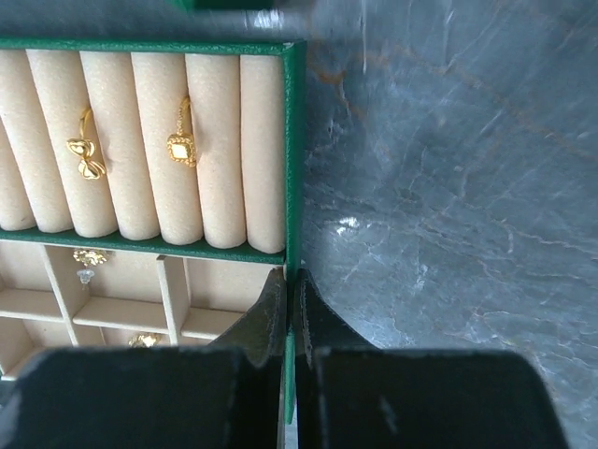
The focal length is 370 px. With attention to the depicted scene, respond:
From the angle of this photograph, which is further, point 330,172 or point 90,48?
point 330,172

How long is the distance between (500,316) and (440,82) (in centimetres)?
11.2

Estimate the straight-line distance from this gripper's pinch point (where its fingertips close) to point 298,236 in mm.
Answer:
29

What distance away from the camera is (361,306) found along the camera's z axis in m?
0.188

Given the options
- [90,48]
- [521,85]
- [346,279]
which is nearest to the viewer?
[90,48]

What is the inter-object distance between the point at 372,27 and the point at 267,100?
54 millimetres

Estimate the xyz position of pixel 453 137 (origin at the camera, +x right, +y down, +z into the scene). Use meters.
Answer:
(0.059, -0.033, 0.137)

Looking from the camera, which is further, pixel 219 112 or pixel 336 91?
pixel 336 91

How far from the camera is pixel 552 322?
166 millimetres

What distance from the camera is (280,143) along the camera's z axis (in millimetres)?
106

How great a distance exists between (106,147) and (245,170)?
0.045m

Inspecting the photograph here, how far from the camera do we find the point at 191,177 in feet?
0.382

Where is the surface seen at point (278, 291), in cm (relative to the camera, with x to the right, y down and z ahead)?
(-0.6, 2.1, 11.5)

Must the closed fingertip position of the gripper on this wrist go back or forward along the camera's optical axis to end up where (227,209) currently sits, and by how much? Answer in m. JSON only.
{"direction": "back", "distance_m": 0.031}

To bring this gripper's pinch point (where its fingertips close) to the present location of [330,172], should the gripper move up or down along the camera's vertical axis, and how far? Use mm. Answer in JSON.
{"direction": "up", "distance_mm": 43}

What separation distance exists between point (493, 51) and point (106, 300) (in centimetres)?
18.5

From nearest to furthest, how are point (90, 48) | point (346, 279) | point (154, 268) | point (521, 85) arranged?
point (90, 48)
point (521, 85)
point (154, 268)
point (346, 279)

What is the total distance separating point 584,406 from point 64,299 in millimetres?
255

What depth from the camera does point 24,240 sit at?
0.134 metres

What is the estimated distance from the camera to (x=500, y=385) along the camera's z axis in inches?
1.26

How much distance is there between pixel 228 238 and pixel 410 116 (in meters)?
0.081

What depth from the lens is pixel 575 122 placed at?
125mm

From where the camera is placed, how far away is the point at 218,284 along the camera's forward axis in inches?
6.27

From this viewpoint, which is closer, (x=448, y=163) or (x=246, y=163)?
(x=246, y=163)

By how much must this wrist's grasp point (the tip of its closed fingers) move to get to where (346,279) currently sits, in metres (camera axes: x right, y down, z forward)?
(0.026, 0.006, 0.033)

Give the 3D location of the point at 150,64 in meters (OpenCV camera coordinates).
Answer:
(-0.040, -0.044, 0.100)

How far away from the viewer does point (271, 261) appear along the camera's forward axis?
0.411 feet
